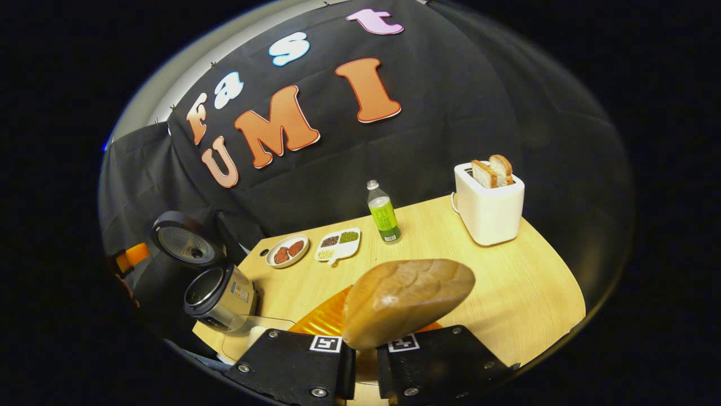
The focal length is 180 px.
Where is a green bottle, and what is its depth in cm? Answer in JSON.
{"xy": [384, 213], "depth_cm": 45.4}
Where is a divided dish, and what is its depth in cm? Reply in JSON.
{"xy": [338, 245], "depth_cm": 57.3}
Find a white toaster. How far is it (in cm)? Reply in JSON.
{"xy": [489, 204], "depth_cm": 28.6}
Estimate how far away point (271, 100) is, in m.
0.544
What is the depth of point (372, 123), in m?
0.572
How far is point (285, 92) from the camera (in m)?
0.525
